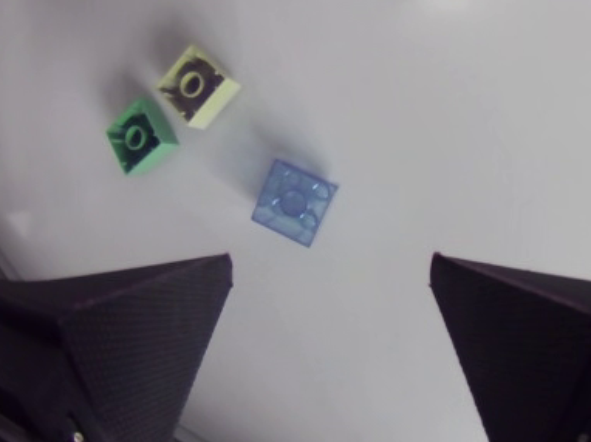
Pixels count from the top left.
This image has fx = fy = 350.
grip width for the translucent blue brick: 3.1 cm.
